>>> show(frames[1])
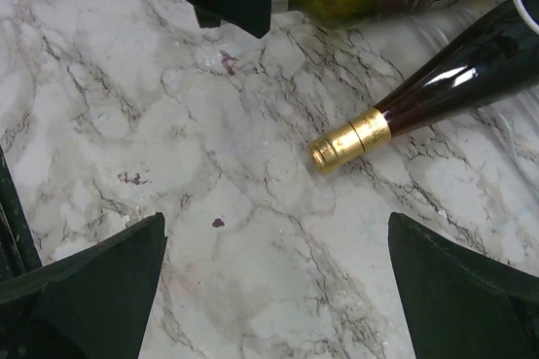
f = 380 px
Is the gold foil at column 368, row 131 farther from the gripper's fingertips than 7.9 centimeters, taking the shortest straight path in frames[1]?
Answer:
yes
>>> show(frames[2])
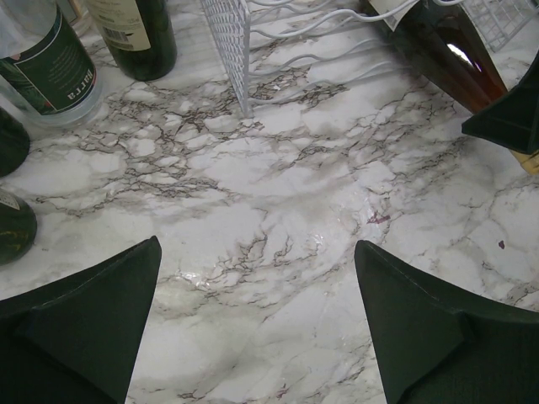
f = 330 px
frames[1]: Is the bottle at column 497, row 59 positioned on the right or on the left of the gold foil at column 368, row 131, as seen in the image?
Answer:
right
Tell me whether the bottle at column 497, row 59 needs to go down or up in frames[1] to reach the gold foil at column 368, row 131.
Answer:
down
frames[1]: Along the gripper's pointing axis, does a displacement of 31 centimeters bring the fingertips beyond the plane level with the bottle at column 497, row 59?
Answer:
yes
